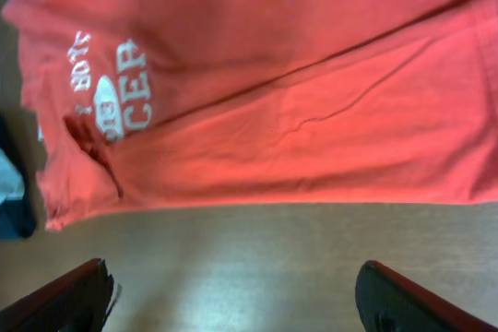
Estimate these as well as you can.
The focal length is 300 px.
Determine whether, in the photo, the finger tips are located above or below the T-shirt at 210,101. Below.
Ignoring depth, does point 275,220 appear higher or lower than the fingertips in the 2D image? Higher.
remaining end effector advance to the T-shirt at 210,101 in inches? 10.2 inches.
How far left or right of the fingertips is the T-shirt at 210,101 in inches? 1.1 inches to the left.
